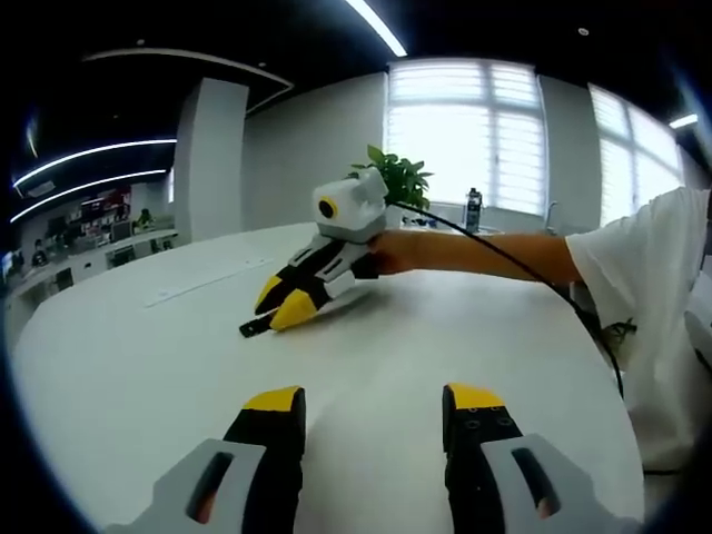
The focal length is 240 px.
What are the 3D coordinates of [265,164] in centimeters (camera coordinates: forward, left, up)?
(293.8, 148.5, 171.4)

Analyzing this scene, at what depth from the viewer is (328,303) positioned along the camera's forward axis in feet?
0.95

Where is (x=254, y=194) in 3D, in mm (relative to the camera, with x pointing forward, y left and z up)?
(3177, 1730, 1337)

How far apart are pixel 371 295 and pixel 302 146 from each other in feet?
9.88

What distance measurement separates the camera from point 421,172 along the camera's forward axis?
0.90 metres

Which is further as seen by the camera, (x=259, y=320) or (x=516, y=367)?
(x=259, y=320)

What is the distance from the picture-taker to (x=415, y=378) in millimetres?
167

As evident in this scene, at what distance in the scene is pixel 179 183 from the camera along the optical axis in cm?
191.0

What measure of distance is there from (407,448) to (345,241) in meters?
0.22

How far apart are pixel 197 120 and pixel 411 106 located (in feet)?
7.72

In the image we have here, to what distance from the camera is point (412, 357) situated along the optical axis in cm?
19.3

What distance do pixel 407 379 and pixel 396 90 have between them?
2874 mm

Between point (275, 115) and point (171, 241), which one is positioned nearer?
point (171, 241)

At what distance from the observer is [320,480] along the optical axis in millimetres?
87

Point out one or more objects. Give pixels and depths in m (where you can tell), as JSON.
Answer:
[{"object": "potted plant", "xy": [395, 178], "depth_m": 0.892}, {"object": "table", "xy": [134, 378]}, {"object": "buckle", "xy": [254, 328], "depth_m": 0.219}]

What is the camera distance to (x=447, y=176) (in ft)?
6.94

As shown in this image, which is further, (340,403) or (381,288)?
(381,288)

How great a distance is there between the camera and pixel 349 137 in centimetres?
233.9
